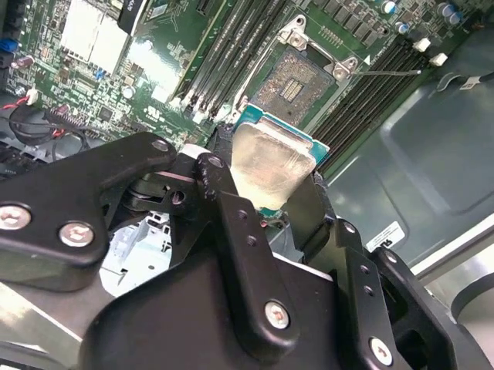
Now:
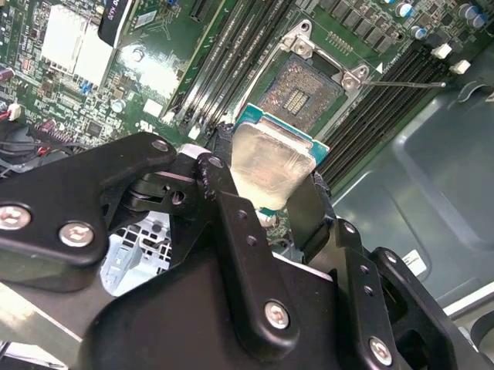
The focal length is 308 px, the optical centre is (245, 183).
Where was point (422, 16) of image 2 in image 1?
[405, 13]
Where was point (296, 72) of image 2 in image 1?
[292, 62]
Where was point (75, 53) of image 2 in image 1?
[91, 42]
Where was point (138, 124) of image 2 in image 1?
[146, 109]
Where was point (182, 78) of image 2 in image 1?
[188, 66]
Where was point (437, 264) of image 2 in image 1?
[414, 231]
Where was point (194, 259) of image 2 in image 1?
on the gripper
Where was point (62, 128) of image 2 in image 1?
[75, 113]
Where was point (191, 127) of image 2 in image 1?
[195, 112]
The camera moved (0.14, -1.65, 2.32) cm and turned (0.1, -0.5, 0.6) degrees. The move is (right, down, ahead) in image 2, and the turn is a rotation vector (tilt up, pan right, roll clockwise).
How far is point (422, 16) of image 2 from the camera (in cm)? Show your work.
Same point in image 1: (405, 13)
Lens distortion: small
Without the rotation = (405, 13) rotated by (-0.1, 0.5, -0.6) degrees = (406, 11)
Parallax in x = 406 - 422 = -16 px
Pixels from centre = 406 - 245 = 161 px
Depth = (focal length * move right - pixels from centre * move ahead) / parallax = (308 * 0.14 - 161 * 2.32) / (-16) = (43.12 - 373.52) / (-16) = -330.4 / (-16) = 20.6 cm
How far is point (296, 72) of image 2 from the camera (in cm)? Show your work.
Same point in image 1: (292, 62)
Lens distortion: small
Without the rotation = (292, 62) rotated by (-0.1, 0.5, -0.6) degrees = (293, 62)
Parallax in y = 62 - 72 = -10 px
Pixels from centre = 62 - 183 = -121 px
Depth = (focal length * move down - pixels from centre * move ahead) / parallax = (308 * (-1.65) - (-121) * 2.32) / (-10) = (-508.2 - (-280.72)) / (-10) = -227.48 / (-10) = 22.7 cm
